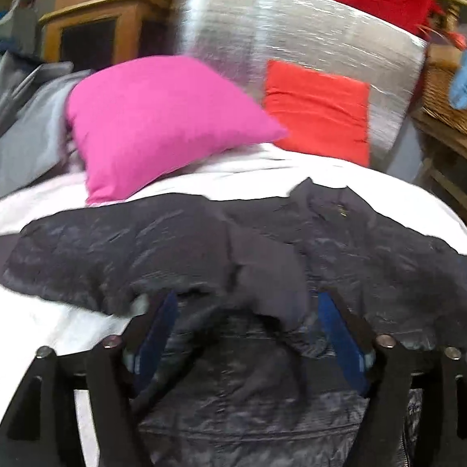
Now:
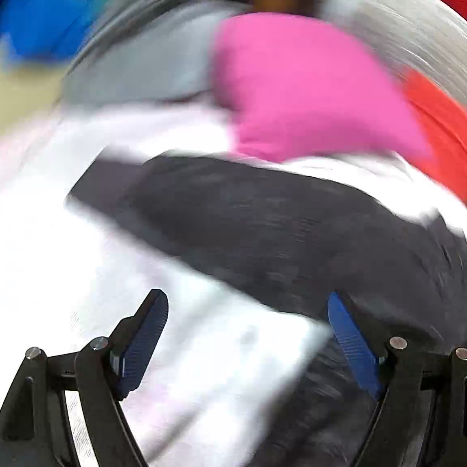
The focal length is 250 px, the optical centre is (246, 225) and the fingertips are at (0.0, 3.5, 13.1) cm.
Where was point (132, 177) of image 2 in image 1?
[11, 247]
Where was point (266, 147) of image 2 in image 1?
[111, 189]
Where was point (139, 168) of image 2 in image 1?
[16, 237]
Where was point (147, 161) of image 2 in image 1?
[21, 230]
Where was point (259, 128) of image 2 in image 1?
[102, 173]
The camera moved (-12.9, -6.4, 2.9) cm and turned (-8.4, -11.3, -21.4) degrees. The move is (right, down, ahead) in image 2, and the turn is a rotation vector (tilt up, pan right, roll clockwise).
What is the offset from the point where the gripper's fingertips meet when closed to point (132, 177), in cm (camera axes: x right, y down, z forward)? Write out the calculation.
In image 1: (11, 247)
Lens distortion: too large to triangulate
Estimated depth ≈ 25.1 cm
Right of the camera ≈ -12.5 cm
Down from the camera ≈ -5.3 cm
Offset = (right, down, depth) - fingertips = (-12.5, -5.3, 25.1) - (0.0, 3.5, 13.1) = (-12.5, -8.8, 12.0) cm
Would the fingertips close on that exact spot? no
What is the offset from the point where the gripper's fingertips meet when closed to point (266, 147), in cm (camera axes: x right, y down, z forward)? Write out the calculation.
In image 1: (111, 189)
Lens distortion: too large to triangulate
Estimated depth ≈ 33.0 cm
Right of the camera ≈ 2.7 cm
Down from the camera ≈ -10.7 cm
Offset = (right, down, depth) - fingertips = (2.7, -10.7, 33.0) - (0.0, 3.5, 13.1) = (2.7, -14.2, 19.9) cm
Would the fingertips close on that exact spot? no
